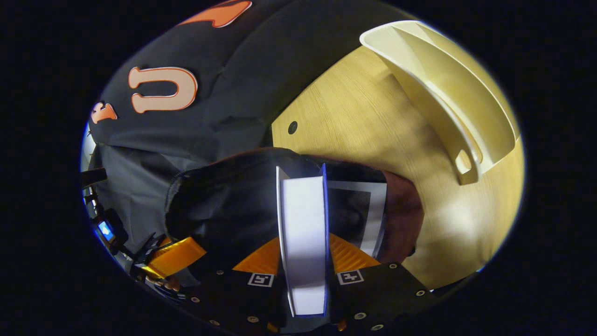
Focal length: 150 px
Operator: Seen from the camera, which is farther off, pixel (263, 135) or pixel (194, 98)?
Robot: pixel (263, 135)
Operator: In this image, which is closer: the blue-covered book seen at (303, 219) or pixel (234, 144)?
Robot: blue-covered book seen at (303, 219)
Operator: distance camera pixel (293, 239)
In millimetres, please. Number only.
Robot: 108
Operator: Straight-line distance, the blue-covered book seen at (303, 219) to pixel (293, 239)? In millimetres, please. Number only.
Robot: 21
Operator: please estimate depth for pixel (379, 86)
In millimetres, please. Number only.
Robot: 259
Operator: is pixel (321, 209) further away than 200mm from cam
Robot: no
